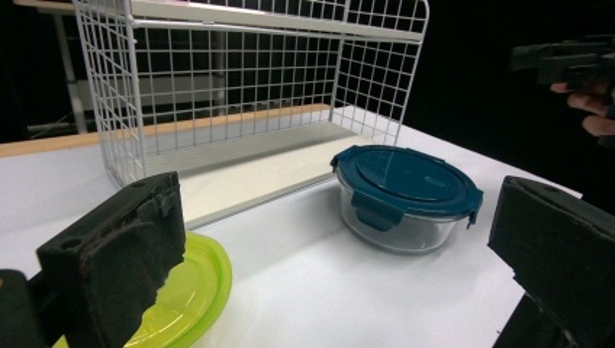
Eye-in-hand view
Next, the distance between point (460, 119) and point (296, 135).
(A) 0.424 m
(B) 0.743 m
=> B
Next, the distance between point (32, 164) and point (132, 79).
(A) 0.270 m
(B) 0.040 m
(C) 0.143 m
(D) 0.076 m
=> A
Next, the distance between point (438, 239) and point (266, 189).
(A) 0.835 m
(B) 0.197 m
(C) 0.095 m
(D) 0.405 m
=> B
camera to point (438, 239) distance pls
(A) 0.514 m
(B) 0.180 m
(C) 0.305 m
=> C
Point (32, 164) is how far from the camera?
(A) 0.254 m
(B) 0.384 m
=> B
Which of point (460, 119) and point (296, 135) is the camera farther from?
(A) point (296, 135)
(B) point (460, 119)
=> B
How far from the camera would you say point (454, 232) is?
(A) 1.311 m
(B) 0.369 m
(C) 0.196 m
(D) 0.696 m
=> B
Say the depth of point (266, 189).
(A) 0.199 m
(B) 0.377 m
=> B
